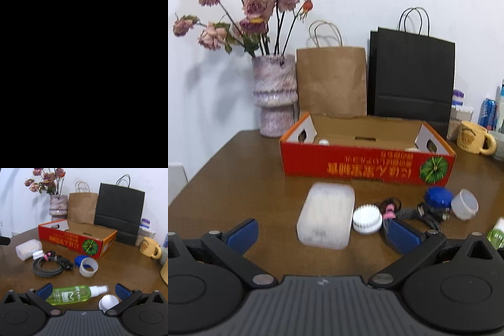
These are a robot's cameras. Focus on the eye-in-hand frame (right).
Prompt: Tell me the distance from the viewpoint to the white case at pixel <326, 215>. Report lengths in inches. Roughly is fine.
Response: 10

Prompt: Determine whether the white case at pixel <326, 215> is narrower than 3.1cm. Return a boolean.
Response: false

